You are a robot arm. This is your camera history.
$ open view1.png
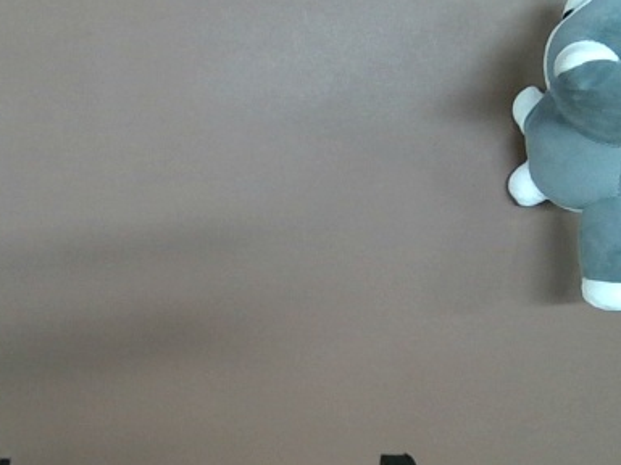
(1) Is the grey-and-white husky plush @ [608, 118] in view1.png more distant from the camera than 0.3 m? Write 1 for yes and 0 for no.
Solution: 1
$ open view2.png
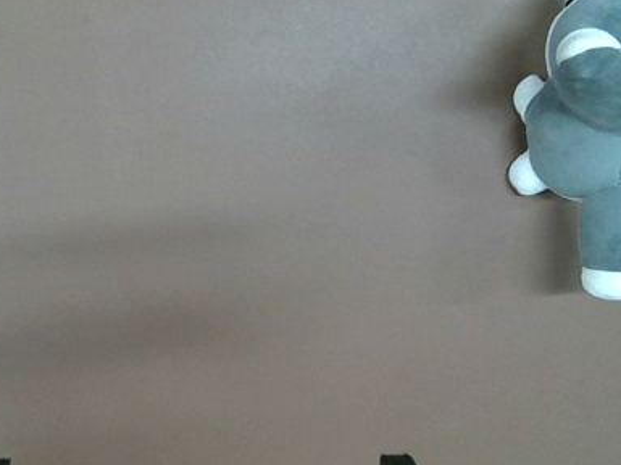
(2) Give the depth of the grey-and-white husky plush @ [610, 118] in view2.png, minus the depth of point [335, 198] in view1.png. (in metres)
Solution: -0.112 m
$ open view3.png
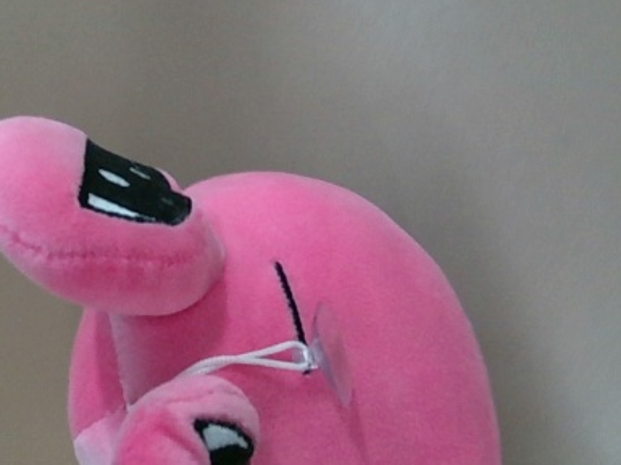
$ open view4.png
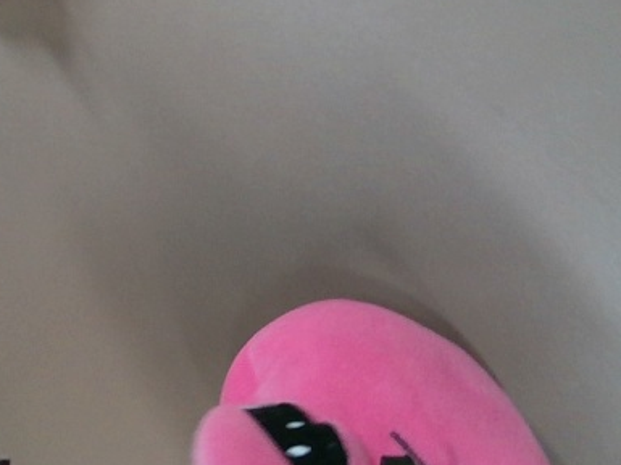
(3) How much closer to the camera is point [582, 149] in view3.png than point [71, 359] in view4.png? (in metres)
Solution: 0.143 m
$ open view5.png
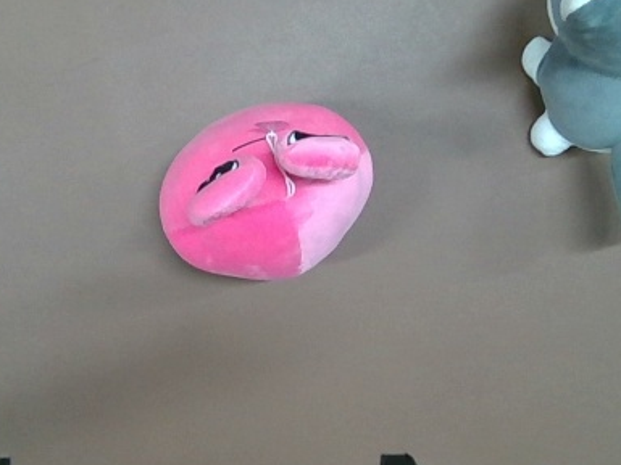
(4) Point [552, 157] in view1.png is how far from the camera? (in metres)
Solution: about 0.560 m
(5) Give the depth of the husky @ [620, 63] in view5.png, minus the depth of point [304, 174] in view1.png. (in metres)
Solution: -0.098 m
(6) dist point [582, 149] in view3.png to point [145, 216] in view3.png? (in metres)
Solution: about 0.241 m
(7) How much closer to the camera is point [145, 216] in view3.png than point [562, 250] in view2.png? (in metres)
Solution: 0.480 m
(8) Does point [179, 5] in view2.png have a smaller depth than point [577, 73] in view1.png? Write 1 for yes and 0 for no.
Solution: 0
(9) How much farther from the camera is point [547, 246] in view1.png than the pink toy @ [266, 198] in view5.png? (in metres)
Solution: 0.182 m
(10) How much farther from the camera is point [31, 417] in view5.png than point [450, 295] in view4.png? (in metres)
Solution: 0.258 m
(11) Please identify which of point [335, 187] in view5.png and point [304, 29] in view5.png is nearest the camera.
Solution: point [335, 187] in view5.png
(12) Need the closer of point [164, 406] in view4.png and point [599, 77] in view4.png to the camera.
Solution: point [599, 77] in view4.png
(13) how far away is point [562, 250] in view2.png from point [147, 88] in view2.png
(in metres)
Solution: about 0.435 m
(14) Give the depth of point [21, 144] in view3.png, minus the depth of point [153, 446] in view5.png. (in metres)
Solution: -0.495 m
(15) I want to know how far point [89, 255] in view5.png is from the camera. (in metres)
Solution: about 0.609 m
